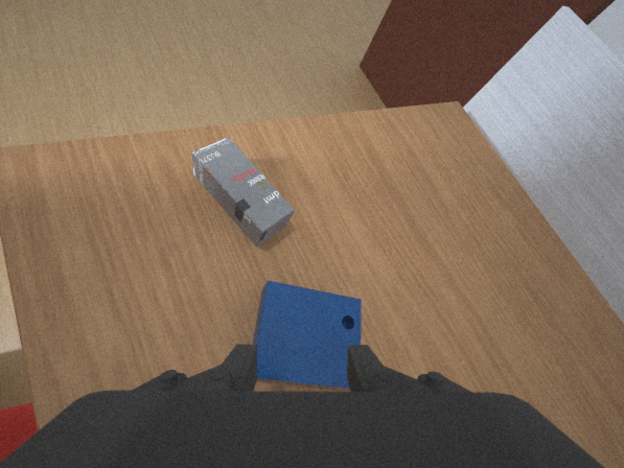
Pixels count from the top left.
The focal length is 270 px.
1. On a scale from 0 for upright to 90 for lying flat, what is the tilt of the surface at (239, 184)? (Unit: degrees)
90
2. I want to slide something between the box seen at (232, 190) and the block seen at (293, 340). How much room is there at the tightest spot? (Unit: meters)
0.04
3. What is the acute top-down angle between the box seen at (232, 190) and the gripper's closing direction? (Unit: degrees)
46
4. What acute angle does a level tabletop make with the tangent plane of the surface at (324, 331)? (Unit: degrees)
0
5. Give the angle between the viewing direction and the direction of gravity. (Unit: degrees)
33
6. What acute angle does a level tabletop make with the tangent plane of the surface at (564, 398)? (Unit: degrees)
0
